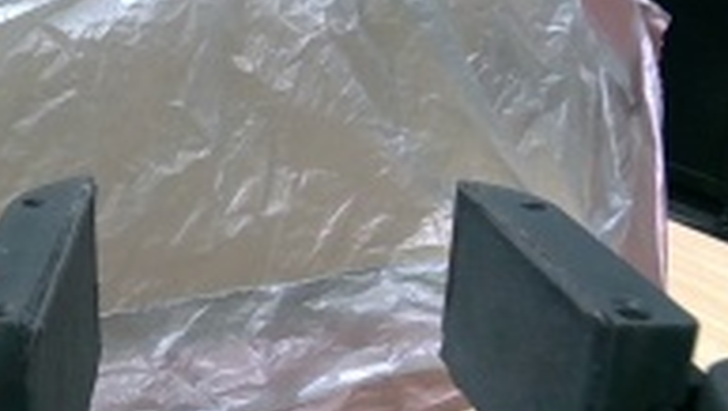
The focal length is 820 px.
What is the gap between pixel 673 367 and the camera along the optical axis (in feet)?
0.252

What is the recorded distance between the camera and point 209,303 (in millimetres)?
142

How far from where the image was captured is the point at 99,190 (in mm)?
128

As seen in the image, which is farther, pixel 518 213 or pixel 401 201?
pixel 401 201

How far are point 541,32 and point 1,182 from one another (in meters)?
0.110

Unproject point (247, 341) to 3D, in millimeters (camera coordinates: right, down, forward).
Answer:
(-21, 24, 144)

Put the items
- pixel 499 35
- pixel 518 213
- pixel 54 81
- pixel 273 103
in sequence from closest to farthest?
1. pixel 518 213
2. pixel 54 81
3. pixel 273 103
4. pixel 499 35

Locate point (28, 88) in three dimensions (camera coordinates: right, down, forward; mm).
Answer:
(-51, -18, 118)

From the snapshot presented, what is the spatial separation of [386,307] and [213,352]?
0.033 m

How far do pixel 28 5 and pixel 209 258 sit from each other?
52 millimetres

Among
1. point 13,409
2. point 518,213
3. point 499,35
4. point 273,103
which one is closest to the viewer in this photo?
point 13,409

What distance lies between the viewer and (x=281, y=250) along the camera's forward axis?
146mm

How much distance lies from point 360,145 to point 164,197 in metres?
0.037

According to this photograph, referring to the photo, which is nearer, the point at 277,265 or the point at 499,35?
the point at 277,265

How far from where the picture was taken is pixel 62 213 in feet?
0.285

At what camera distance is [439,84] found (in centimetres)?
16.0

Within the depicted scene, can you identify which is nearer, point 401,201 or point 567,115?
point 401,201

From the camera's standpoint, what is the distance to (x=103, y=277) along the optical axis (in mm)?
132

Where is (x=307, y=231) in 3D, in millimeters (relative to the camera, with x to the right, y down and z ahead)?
(-11, 5, 148)

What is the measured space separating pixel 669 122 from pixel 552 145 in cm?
177.3

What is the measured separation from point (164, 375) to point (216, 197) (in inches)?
1.24

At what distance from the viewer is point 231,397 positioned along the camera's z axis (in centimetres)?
14.0

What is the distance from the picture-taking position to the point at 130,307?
0.446 ft
